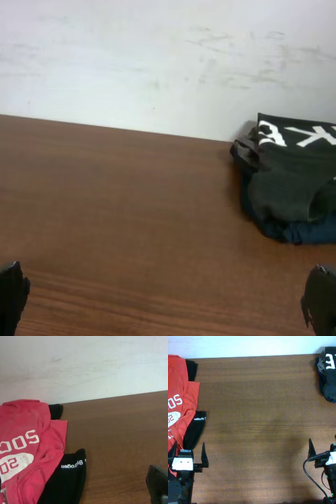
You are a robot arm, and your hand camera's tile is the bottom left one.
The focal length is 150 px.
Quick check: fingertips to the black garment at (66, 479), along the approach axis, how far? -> Ignoring sideways offset, the black garment at (66, 479) is ahead of the fingertips along the gripper's axis by 13.8 centimeters.
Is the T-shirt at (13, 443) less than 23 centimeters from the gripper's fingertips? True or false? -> false
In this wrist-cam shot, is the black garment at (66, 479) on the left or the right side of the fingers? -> Relative to my fingers, the black garment at (66, 479) is on my left.
